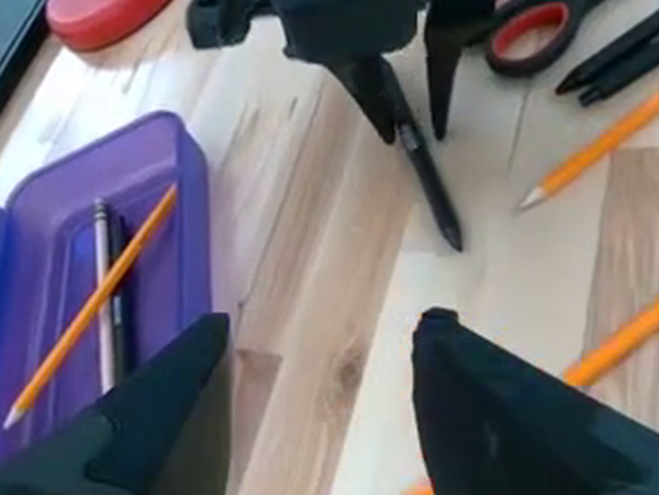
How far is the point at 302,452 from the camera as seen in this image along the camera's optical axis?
325 mm

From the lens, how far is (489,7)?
1.029 feet

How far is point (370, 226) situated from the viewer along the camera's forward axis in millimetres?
372

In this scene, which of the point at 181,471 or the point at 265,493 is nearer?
the point at 181,471

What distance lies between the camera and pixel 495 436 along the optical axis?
0.08m

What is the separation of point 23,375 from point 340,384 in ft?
0.66

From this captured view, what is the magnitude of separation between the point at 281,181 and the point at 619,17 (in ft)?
0.62

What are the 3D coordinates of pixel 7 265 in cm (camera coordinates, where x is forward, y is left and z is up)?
(44.7, 20.2, -1.2)

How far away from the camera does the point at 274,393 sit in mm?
346

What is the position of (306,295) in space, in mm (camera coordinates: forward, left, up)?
(367, 12, -23)

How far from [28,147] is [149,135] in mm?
175

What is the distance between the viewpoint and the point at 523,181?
347mm

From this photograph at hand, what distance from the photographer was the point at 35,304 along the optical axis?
1.452 feet

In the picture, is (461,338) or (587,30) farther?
(587,30)

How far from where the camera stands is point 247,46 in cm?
49.7

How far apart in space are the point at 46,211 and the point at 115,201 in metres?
0.05

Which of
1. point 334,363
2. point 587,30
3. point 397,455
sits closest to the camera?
point 397,455
